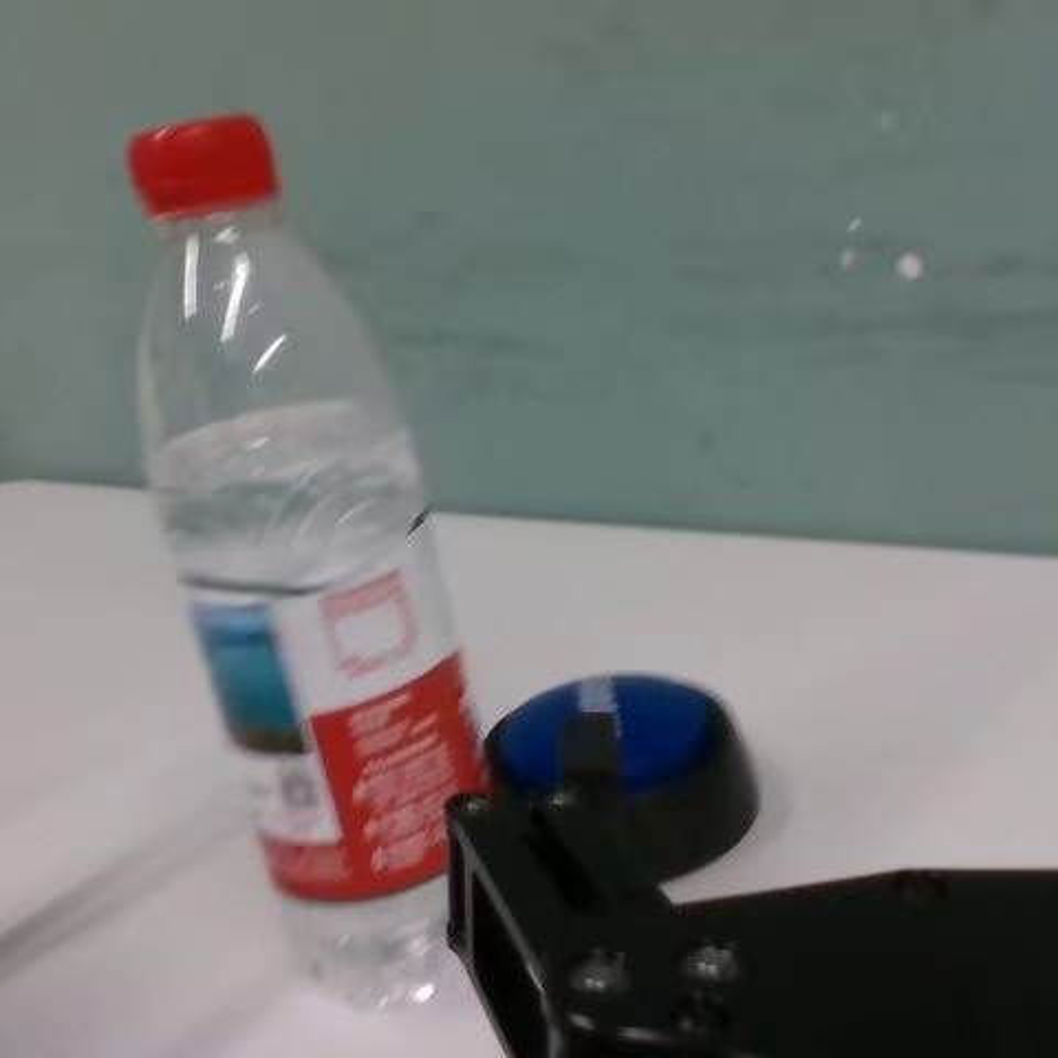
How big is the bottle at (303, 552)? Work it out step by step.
Real span ≈ 22.4 cm
Endpoints: (198, 119), (412, 1001)
Apparent span = sqrt((412 - 198)^2 + (1001 - 119)^2) = 908 px
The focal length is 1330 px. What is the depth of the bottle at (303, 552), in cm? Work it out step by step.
Depth = focal length * real span / apparent span = 1330 * 22.4 / 908 = 32.8 cm
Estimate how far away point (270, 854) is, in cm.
34.3
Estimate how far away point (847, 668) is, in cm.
49.3
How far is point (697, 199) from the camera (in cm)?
58.5
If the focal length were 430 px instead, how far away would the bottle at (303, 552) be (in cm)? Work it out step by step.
Depth = focal length * real span / apparent span = 430 * 22.4 / 908 = 10.6 cm
